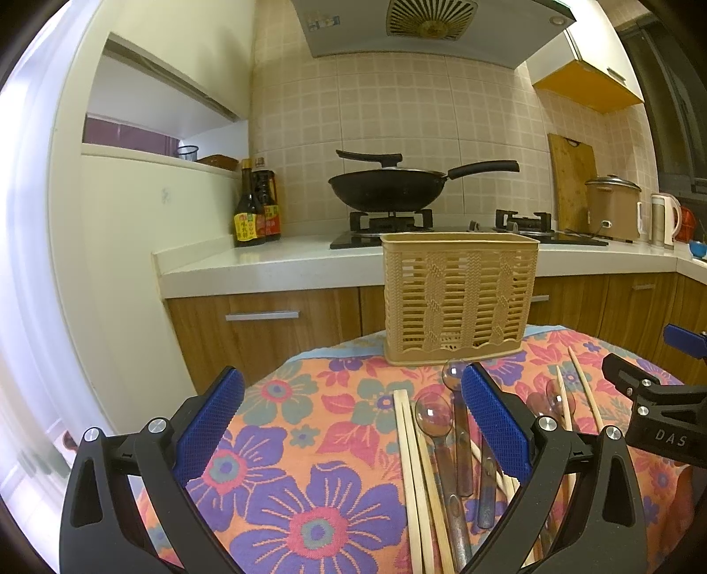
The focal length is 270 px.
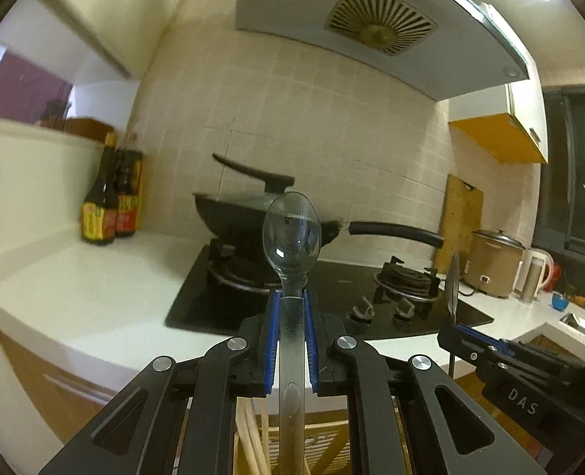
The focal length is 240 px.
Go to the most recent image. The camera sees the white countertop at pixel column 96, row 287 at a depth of twenty-nine centimetres.
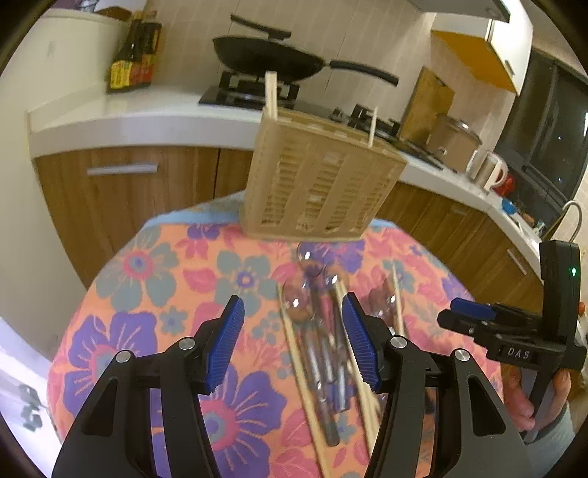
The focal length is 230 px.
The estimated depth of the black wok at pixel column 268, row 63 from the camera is forty centimetres.
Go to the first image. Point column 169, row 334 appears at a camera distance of forty-seven centimetres.
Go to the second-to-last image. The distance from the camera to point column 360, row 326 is thirty-seven centimetres.
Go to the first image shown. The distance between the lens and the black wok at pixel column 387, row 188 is fifty-nine centimetres.
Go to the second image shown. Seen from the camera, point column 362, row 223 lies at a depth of forty-two centimetres.
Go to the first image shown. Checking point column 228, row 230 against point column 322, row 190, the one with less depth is point column 228, row 230.
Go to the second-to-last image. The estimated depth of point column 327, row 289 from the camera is fifty-two centimetres.
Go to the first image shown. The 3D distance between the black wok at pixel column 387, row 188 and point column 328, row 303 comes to thirty-one centimetres.
